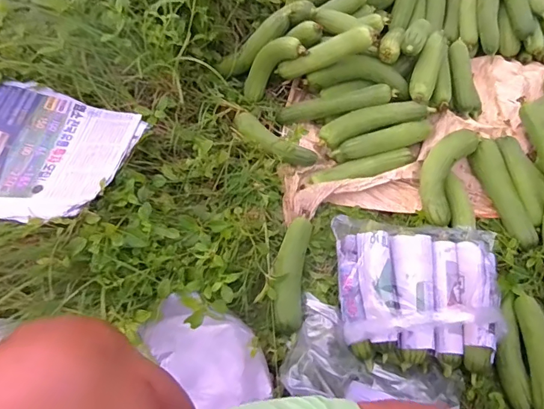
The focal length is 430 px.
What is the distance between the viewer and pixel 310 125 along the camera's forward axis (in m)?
1.047

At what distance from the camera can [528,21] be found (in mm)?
1019

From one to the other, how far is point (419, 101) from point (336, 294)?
1.540ft

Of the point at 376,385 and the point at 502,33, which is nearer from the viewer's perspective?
the point at 376,385

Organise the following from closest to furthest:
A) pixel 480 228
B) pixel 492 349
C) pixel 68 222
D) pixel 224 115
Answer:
1. pixel 492 349
2. pixel 68 222
3. pixel 480 228
4. pixel 224 115

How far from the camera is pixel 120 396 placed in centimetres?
40.2

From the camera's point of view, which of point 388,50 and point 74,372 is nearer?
point 74,372

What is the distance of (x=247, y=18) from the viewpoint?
1.140 m

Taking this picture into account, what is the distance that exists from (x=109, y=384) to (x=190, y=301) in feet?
1.253

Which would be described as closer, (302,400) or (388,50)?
(302,400)

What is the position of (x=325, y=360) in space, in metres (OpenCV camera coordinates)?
(0.096, 0.268, 0.743)

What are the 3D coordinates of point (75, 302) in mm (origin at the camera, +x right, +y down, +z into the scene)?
(-288, 149, 729)

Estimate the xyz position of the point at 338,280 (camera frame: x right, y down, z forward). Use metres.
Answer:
(0.133, 0.147, 0.829)

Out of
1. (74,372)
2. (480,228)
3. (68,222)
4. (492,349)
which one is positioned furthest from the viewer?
(480,228)

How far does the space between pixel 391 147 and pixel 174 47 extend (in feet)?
1.707

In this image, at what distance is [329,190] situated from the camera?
0.933 metres

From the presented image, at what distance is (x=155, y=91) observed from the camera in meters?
1.021

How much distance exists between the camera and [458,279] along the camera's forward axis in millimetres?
758

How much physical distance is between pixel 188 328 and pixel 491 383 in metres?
0.545

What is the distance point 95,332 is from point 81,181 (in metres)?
0.482

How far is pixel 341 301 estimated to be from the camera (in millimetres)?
803

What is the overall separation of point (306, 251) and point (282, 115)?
36.1cm

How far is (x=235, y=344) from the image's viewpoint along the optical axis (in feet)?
2.421
